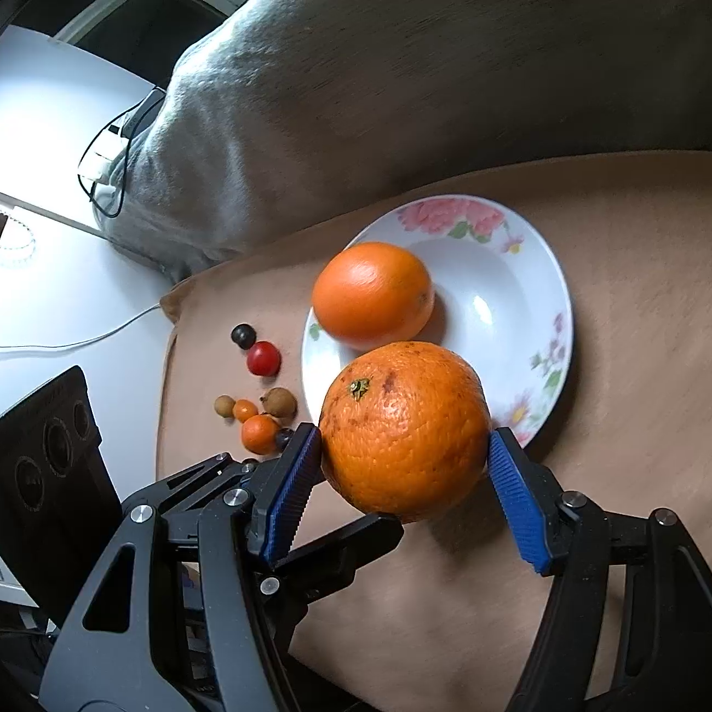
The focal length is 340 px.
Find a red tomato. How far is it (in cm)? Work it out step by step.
Pixel: (263, 359)
Opposite edges: (264, 340), (264, 379)
Size in the image = 379 - 340 = 39 px
True size ≈ 3.5 cm
Distance = focal length · true size / size in the image = 340 · 3.5 / 39 = 30.5 cm
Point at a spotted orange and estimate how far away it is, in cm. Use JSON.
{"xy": [405, 433], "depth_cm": 10.4}
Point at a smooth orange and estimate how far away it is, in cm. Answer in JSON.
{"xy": [374, 296], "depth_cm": 17.4}
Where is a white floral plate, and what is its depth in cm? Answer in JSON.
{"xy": [514, 307], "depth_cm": 17.6}
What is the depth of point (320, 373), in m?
0.234
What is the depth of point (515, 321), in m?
0.175
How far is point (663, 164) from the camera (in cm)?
13.4
